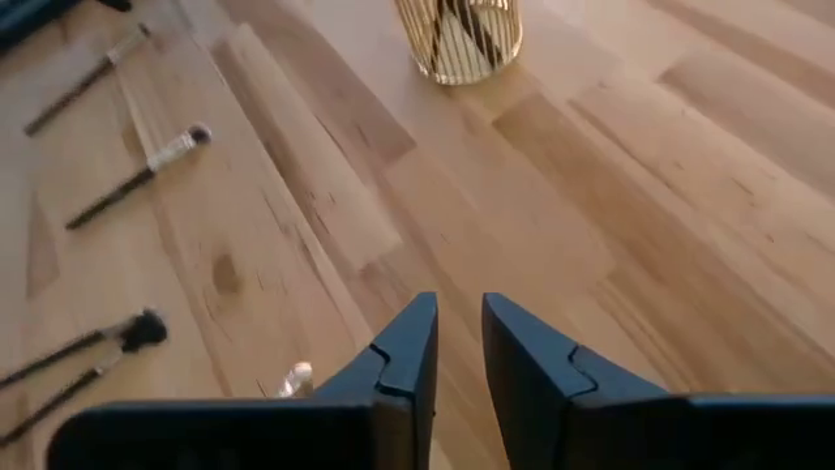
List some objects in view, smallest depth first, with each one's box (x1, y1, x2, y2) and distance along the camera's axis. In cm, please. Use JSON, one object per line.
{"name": "gold wire cup", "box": [395, 0, 522, 85], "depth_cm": 26.2}
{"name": "makeup brush", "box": [65, 124, 211, 230], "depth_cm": 33.3}
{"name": "makeup brush", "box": [23, 24, 150, 137], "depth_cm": 41.9}

